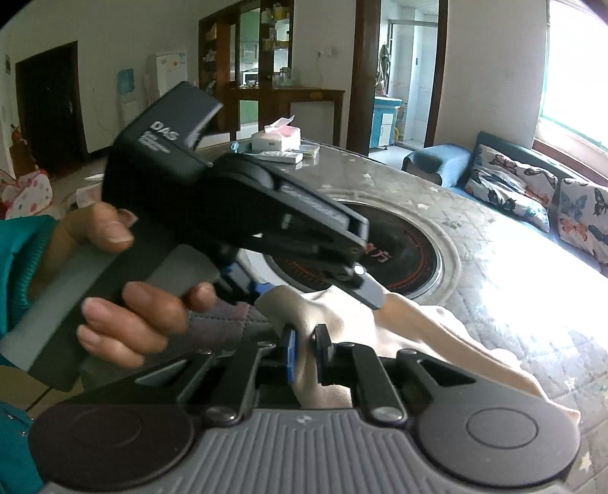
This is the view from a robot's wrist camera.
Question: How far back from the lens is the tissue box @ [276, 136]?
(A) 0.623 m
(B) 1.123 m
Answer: A

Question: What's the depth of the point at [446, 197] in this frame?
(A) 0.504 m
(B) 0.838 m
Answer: A

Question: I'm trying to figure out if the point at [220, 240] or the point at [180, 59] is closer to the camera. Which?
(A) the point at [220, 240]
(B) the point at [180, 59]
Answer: A

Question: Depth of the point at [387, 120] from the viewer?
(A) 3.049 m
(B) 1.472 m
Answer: A

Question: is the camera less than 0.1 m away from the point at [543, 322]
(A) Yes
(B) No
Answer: B

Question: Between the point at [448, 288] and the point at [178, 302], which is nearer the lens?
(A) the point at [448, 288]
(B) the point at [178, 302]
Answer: B

